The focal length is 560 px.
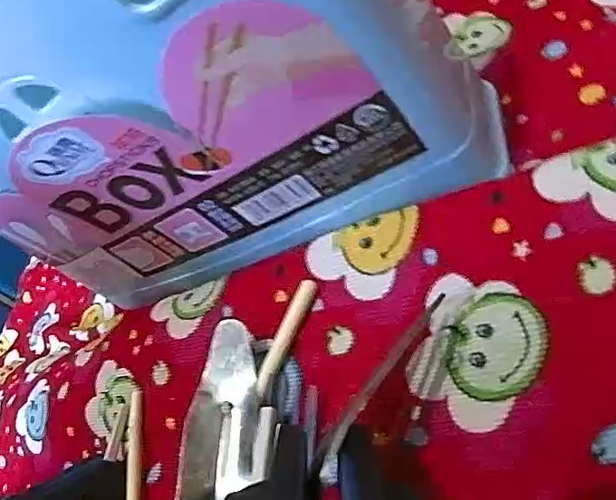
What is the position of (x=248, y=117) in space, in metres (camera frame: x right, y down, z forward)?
(-0.016, -0.035, 0.143)

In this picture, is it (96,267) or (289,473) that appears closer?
(289,473)

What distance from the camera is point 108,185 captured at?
0.165m

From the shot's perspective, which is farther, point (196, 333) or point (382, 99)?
point (196, 333)

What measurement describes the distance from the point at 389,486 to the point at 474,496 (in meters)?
0.028

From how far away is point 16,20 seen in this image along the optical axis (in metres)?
0.117

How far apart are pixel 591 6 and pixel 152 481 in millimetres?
235

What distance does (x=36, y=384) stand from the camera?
0.869 feet

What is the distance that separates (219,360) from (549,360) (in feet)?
0.316

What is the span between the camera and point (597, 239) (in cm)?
11.4

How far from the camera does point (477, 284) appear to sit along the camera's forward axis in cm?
13.1

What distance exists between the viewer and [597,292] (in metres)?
0.109

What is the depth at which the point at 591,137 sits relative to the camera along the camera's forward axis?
0.475 feet

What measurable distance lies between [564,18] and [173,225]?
162 mm

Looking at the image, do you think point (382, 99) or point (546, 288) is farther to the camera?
point (382, 99)

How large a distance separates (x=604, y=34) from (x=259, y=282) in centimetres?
14.9

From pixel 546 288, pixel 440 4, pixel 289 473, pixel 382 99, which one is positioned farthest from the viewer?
pixel 440 4

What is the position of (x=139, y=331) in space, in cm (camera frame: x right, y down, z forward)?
(-6.6, 3.2, 21.0)

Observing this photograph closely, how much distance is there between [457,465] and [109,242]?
142 millimetres

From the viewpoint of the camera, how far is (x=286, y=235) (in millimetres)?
181

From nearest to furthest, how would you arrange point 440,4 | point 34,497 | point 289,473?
point 289,473 < point 34,497 < point 440,4

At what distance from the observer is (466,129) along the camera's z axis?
0.152 m

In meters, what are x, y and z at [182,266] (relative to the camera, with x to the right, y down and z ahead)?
(-0.047, 0.006, 0.204)
